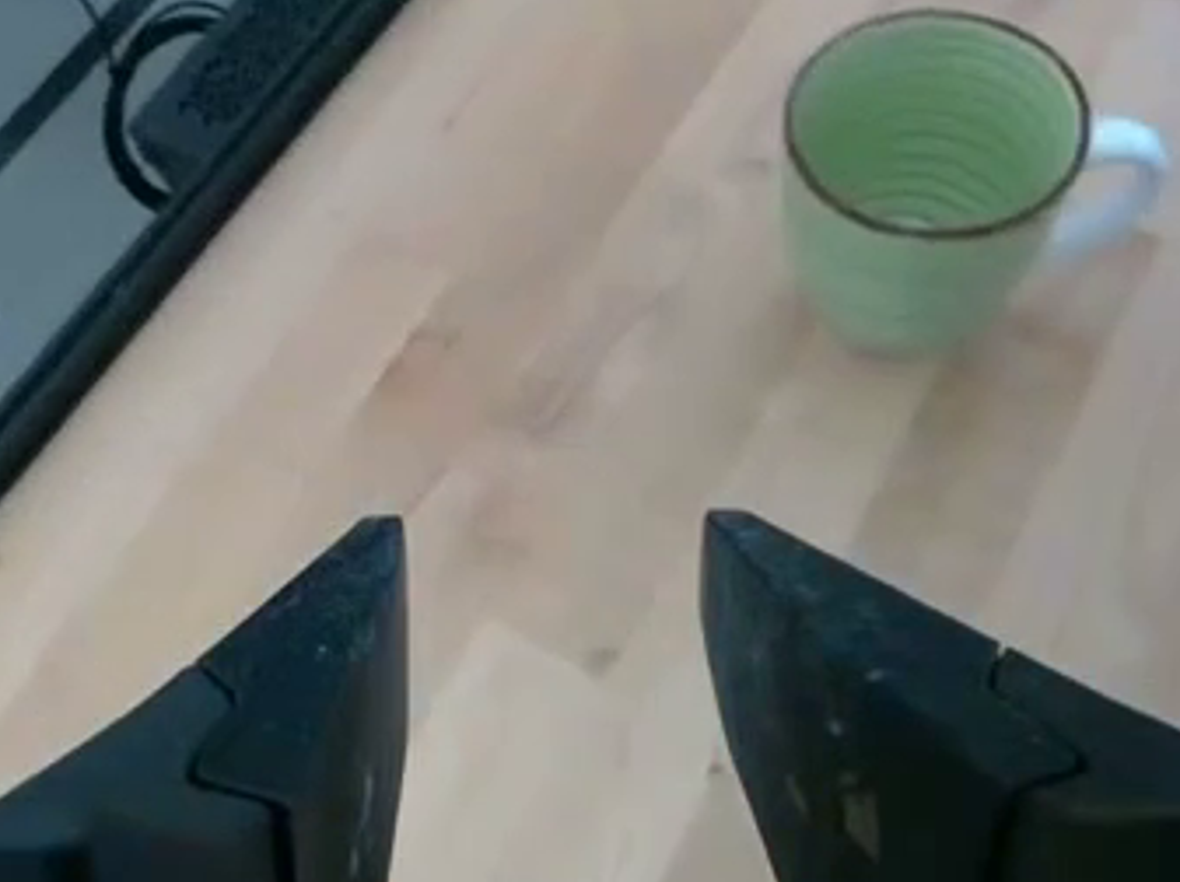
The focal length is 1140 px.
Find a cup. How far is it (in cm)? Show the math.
Location: (947, 134)
Endpoints: (859, 26), (1020, 276)
Size in pixels = √((1020 - 859)² + (276 - 26)²) = 297 px
Physical size ≈ 9.4 cm
Depth = focal length × physical size / size in pixels = 1140 × 9.4 / 297 = 36.1 cm
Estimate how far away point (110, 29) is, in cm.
201.4
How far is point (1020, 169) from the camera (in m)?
0.36
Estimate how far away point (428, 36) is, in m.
0.56
